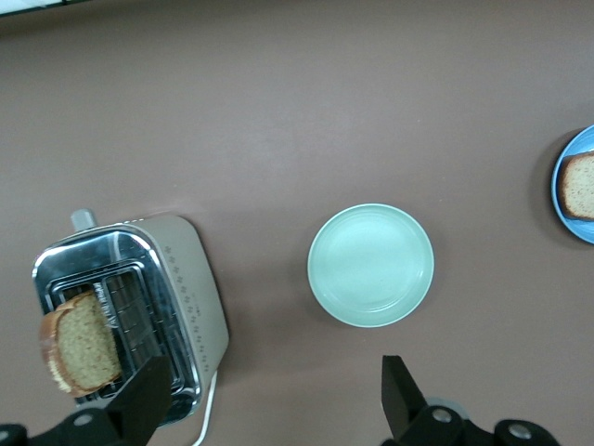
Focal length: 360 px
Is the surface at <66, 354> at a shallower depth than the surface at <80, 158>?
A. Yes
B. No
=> A
